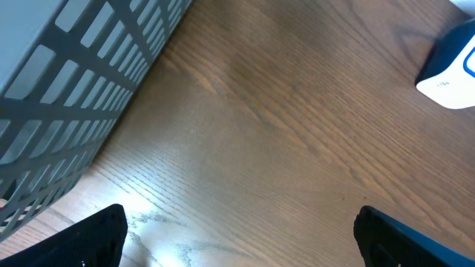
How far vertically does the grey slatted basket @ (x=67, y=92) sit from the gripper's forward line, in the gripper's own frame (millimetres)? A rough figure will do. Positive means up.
32
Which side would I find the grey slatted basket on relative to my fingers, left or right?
left
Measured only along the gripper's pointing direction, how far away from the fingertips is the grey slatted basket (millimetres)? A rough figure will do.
68
